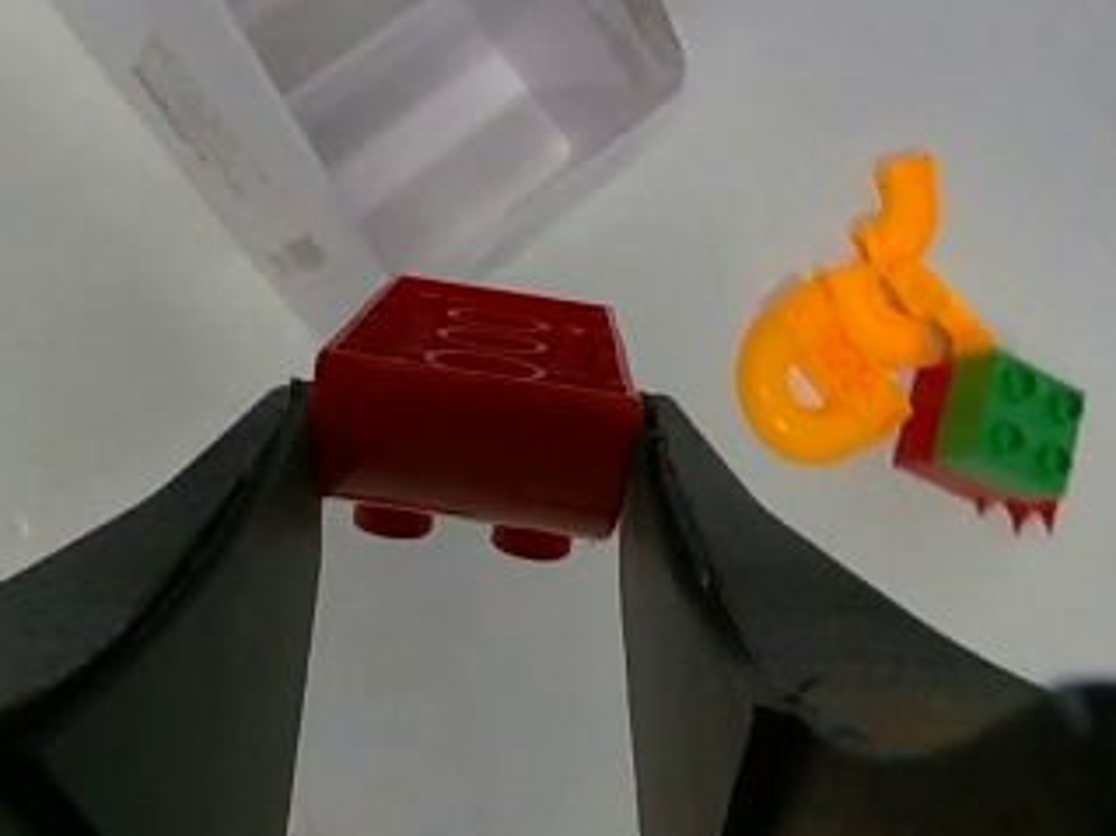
Comparing the green brick at (1009,418) and the red lego at (467,400), the more distant object is the green brick.
Edge to edge, the green brick at (1009,418) spans 3.6 cm.
